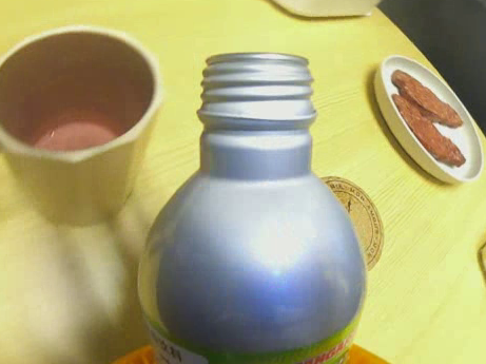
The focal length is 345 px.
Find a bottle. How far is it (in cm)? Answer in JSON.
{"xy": [252, 258], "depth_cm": 7.4}
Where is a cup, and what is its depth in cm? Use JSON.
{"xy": [73, 122], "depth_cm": 20.4}
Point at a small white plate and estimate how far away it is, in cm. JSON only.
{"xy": [461, 169], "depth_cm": 35.1}
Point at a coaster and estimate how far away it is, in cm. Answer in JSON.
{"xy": [362, 218], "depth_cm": 27.4}
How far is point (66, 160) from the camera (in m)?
0.116
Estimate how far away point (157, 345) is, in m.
0.089
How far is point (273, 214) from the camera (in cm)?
7.8
